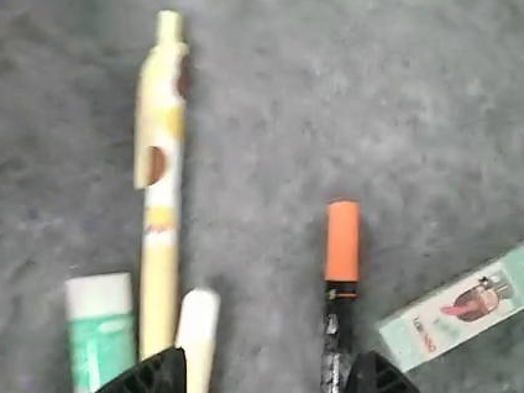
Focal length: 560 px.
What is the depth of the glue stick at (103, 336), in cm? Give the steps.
Real span ~ 2.1 cm
Edge pixels: (68, 339), (133, 334)
Span in the image = sqrt((133 - 68)**2 + (339 - 334)**2) = 65 px
Depth = focal length * real span / span in the image = 560 * 2.1 / 65 = 18.1 cm
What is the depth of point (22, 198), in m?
0.199
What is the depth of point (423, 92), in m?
0.192
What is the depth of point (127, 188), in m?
0.197
